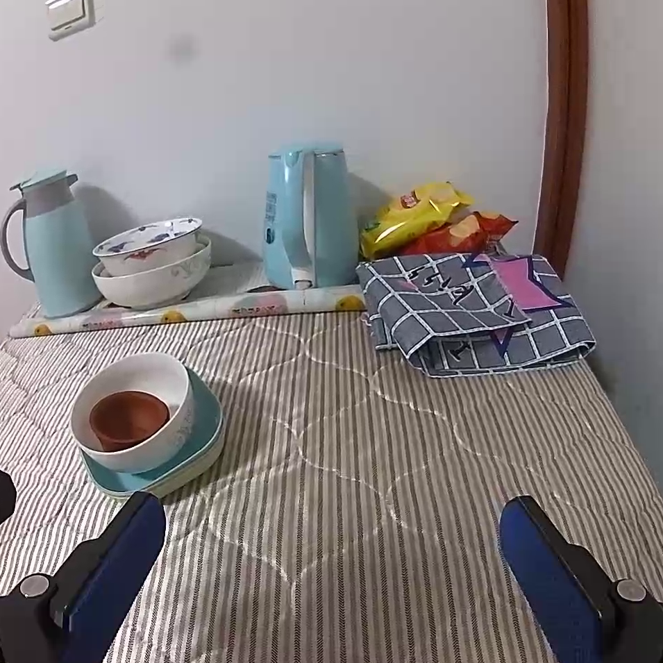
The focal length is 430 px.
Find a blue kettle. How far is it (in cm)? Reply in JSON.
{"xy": [296, 185], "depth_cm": 47.1}
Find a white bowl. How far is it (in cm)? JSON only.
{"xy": [157, 373], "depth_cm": 38.4}
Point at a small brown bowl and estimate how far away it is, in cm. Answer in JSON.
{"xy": [126, 418], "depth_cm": 34.9}
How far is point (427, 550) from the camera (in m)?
0.308
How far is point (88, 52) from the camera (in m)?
0.457
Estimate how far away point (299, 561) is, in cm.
30.6
